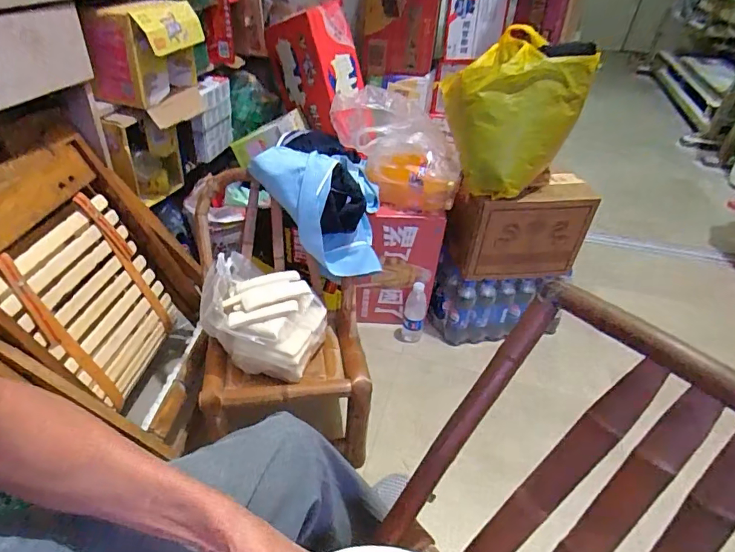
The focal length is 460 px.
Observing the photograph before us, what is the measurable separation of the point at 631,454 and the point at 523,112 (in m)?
0.843

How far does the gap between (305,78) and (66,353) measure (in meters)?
1.082

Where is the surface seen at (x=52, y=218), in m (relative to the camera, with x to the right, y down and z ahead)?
(-0.696, -0.127, 0.933)

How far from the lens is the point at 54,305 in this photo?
3.064 feet

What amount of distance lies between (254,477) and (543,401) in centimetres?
107.6

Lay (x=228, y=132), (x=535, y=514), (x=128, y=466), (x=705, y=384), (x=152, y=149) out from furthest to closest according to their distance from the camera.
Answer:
(x=228, y=132), (x=152, y=149), (x=535, y=514), (x=705, y=384), (x=128, y=466)

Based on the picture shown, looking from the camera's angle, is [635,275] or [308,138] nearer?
[308,138]

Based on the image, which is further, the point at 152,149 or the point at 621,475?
the point at 152,149

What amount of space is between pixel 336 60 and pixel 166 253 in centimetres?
76.5

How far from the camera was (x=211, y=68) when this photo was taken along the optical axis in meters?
1.458

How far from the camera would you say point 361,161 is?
1.384 meters

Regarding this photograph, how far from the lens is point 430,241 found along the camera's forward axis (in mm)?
1305

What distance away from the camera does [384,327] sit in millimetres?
1484

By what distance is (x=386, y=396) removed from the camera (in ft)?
4.210

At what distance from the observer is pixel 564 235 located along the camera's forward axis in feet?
4.151

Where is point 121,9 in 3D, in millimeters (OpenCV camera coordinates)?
(-548, -588, 979)

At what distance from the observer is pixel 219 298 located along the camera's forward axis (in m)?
0.916

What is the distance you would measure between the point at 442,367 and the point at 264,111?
106.9 centimetres

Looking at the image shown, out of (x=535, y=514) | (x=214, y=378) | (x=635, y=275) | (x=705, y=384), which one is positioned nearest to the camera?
(x=705, y=384)

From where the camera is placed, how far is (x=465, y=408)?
0.610m

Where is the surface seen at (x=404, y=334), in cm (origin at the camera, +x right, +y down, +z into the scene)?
(11.0, 18.7, 146.3)

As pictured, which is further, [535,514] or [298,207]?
[298,207]

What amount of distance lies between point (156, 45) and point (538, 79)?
878 mm
